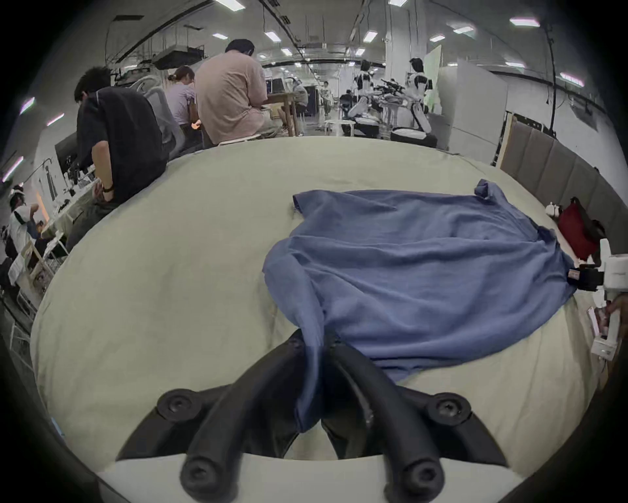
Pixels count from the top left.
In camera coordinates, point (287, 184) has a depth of 14.0 inches.
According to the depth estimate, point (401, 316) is 5.6 inches from the camera.
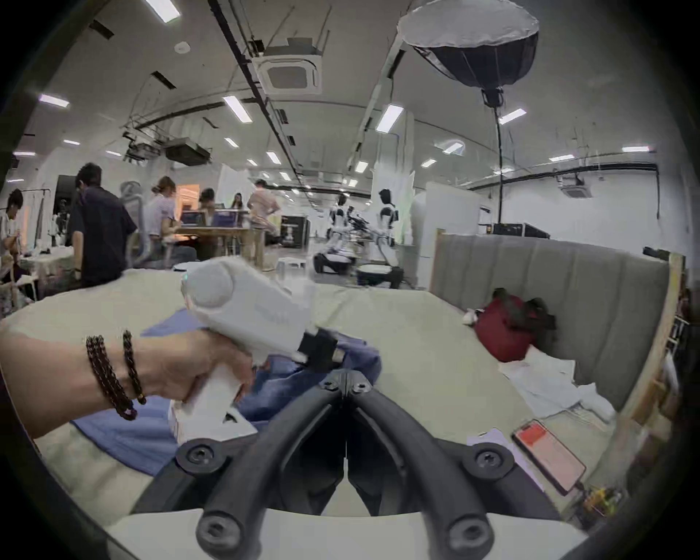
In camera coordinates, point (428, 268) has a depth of 123.2 inches.
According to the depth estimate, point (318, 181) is 308.6 inches from the camera.
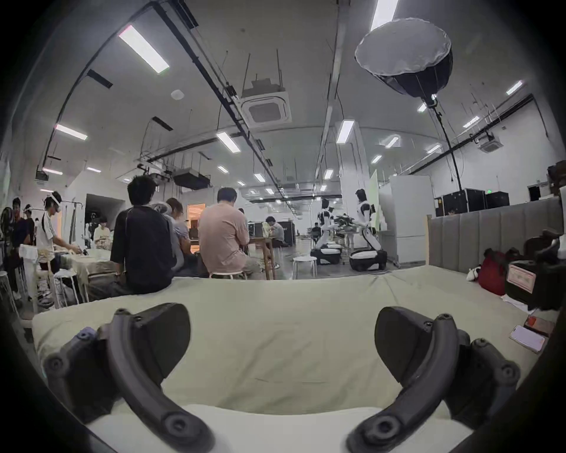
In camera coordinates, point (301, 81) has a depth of 140.6 inches.
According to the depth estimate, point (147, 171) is 209.3 inches from the camera.
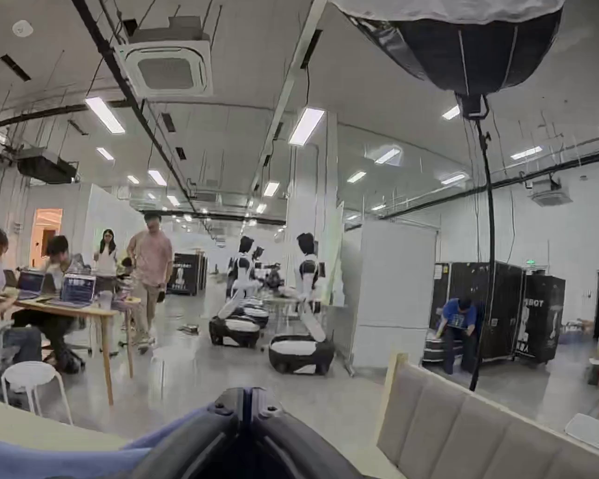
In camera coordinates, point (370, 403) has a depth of 80.2 inches.
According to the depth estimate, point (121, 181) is 258.5 inches from the camera.
